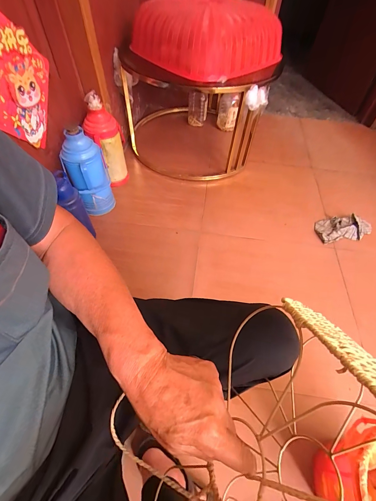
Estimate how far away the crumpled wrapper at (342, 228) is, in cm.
117.6
